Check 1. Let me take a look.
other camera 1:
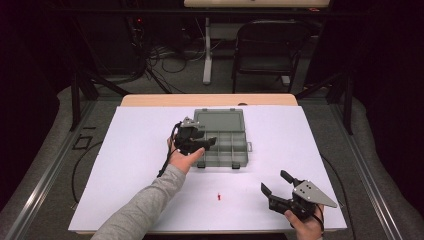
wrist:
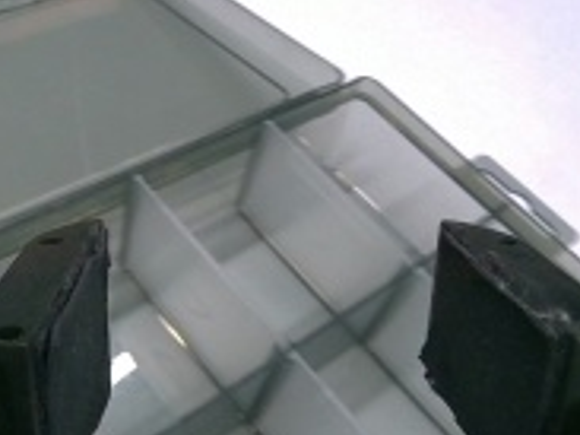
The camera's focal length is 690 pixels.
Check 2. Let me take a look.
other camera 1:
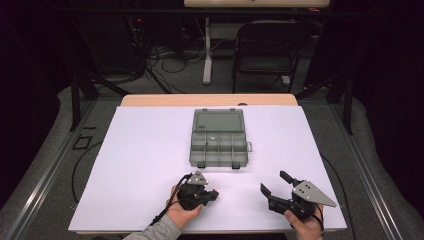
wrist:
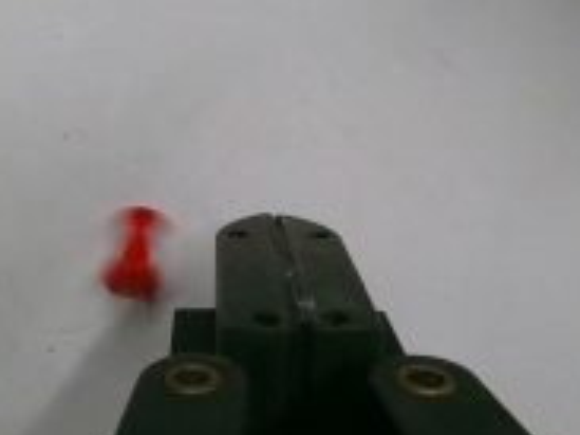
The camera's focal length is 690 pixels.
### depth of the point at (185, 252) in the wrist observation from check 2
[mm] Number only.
116

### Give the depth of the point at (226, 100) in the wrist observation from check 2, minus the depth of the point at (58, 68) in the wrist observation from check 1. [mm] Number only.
-121

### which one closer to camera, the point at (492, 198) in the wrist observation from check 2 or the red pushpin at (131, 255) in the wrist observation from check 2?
red pushpin at (131, 255) in the wrist observation from check 2

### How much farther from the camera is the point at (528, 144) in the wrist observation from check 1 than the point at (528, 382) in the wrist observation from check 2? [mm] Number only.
189

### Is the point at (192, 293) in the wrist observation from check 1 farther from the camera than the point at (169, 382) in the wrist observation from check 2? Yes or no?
yes

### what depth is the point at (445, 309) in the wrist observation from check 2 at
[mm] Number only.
128

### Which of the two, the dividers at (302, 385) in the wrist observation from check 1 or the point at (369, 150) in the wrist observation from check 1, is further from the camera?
point at (369, 150) in the wrist observation from check 1

